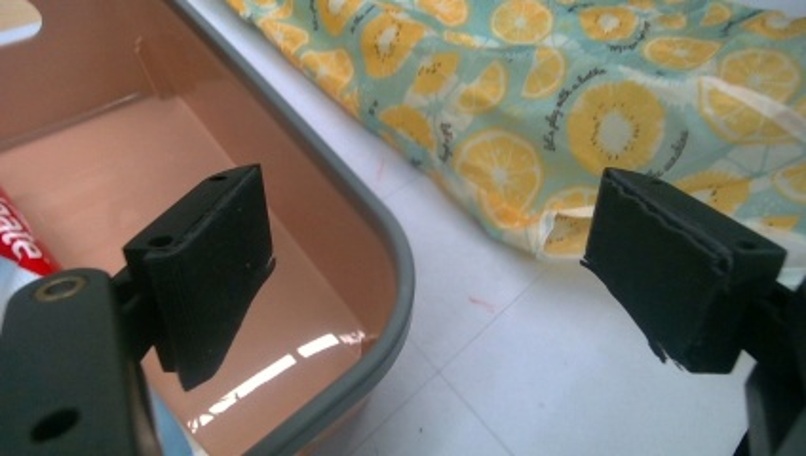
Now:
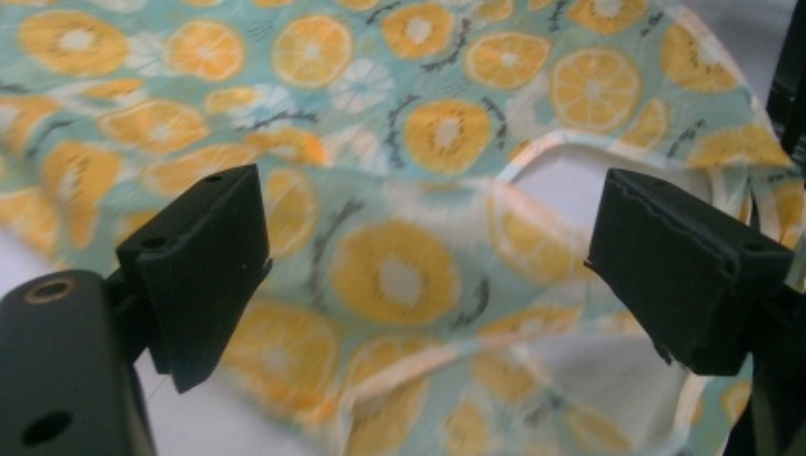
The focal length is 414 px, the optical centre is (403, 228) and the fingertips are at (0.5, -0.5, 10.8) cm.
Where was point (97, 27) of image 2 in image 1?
out of view
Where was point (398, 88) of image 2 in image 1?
[588, 55]
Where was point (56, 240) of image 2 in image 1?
[350, 80]
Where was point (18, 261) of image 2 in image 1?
[312, 99]
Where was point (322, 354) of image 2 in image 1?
[529, 187]
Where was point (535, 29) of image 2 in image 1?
[706, 36]
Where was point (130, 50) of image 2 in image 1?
out of view
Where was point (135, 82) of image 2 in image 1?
[400, 8]
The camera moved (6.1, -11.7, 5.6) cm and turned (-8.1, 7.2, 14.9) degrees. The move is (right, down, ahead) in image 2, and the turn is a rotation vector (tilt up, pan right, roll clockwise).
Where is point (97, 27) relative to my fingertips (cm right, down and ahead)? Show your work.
Same point in image 1: out of view, so can't triangulate
Depth by eye ~ 24.5 cm
Right of the camera ~ -18.3 cm
Down from the camera ~ -12.0 cm
From the fingertips = (right, down, depth) - fingertips = (-18.3, -12.0, 24.5) - (0.5, -0.5, 10.8) = (-18.8, -11.5, 13.7) cm
Would closing now pinch that exact spot? no
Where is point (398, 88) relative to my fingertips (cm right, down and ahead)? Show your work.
Same point in image 1: (588, 55)
Lens distortion: small
Corrected for the turn = (588, 55) rotated by (8.1, -7.2, -14.9) degrees = (482, -47)
Shift in y = -47 - 88 = -135 px
Pixels from centre = -47 - 228 = -275 px
Depth = (focal length * move down - pixels from centre * move ahead) / shift = (414 * (-11.7) - (-275) * 5.6) / (-135) = (-4843.8 - (-1540)) / (-135) = -3303.8 / (-135) = 24.5 cm
Right of the camera = (x - centre x) * depth / focal length = (398 - 403) * 24.5 / 414 = -0.3 cm
Down from the camera = (y - centre y) * depth / focal length = (88 - 228) * 24.5 / 414 = -8.3 cm
From the fingertips = (right, down, depth) - fingertips = (-0.3, -8.3, 24.5) - (0.5, -0.5, 10.8) = (-0.8, -7.8, 13.7) cm
Would closing now pinch that exact spot? no
